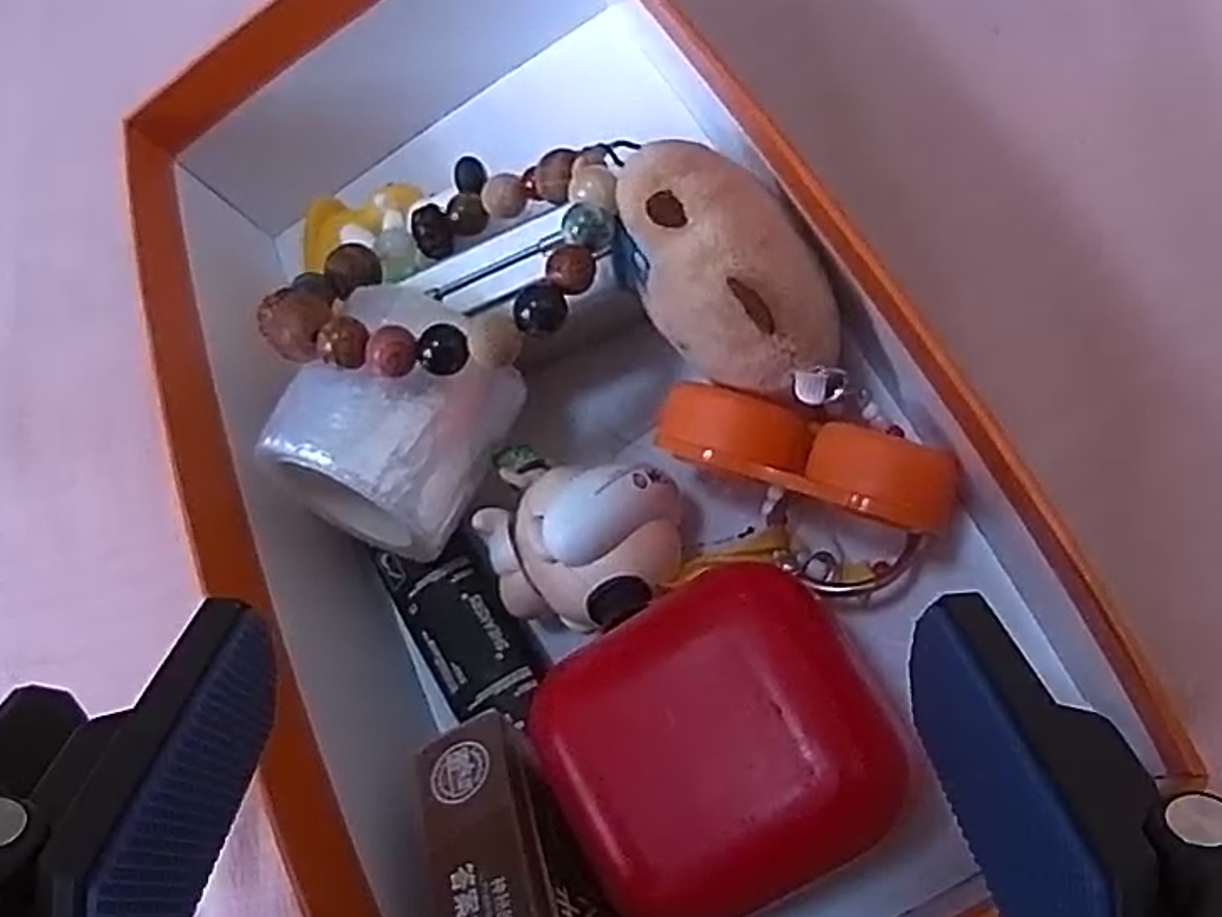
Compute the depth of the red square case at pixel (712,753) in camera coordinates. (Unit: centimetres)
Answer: About 14.5 cm
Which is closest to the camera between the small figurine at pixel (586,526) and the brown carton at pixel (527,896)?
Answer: The brown carton
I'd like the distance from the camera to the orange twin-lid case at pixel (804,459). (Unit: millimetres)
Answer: About 184 mm
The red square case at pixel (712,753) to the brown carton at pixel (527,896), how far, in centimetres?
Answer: About 3.6 cm
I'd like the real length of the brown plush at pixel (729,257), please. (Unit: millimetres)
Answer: About 56 mm
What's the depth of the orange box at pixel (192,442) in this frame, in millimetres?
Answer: About 195 mm
